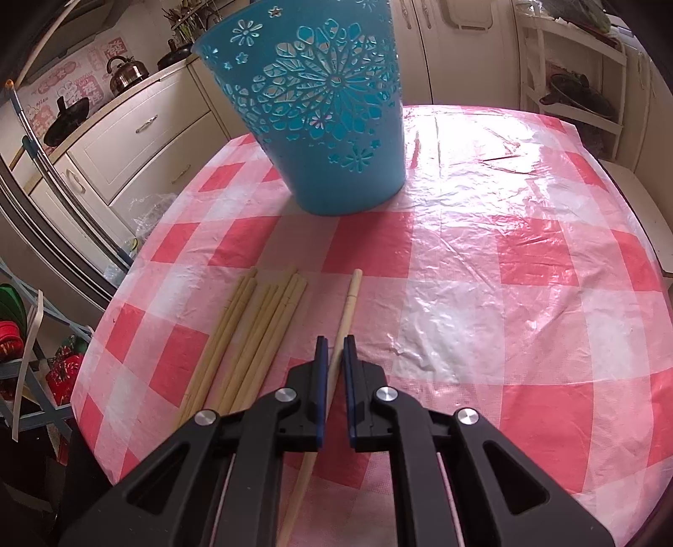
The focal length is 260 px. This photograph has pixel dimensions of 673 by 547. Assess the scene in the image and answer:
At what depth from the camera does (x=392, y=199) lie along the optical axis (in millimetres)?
186

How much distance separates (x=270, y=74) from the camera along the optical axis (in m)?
0.10

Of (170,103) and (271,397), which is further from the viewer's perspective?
(170,103)

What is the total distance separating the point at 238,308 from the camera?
0.17 m

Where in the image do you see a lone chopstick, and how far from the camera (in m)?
[351,299], 0.146 m

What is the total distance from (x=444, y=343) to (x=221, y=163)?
36.8 cm

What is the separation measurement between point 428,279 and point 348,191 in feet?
0.27

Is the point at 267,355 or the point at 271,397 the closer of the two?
the point at 271,397

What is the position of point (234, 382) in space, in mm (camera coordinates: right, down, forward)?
(-60, 59, 134)

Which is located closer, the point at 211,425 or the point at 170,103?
the point at 211,425

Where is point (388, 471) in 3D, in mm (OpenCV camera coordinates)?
(22, 82, 88)

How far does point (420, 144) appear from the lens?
0.22 metres

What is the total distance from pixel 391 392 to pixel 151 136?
4.381 ft

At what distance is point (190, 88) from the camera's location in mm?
903

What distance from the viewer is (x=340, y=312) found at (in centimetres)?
14.4

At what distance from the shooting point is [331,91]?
0.11m

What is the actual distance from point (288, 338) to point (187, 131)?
54.06 inches

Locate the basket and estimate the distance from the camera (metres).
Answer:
(328, 105), 0.117 metres

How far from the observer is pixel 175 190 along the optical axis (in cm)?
101.6

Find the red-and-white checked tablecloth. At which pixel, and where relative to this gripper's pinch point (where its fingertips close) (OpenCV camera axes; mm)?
(484, 274), offset (82, -41, 1)
